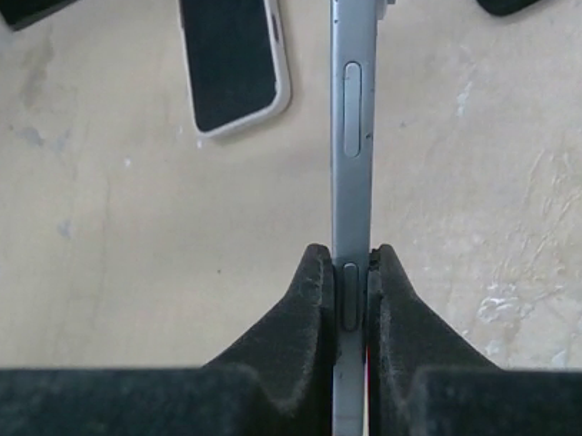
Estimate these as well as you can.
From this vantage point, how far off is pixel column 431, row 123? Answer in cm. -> 32.6 centimeters
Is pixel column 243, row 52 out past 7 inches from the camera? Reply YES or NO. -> YES
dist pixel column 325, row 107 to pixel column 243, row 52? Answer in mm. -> 68 millimeters
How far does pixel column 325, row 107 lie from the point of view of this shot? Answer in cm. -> 36.8 centimeters
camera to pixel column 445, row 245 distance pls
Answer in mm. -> 317 millimeters
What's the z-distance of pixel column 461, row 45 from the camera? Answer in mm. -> 320 millimeters
